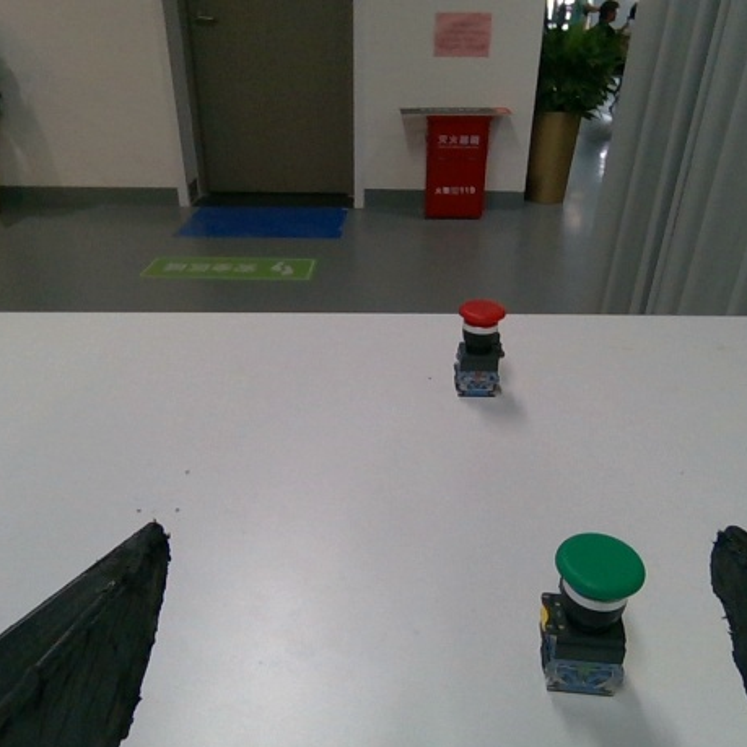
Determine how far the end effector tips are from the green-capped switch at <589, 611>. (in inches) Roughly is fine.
The gap is 7 inches.
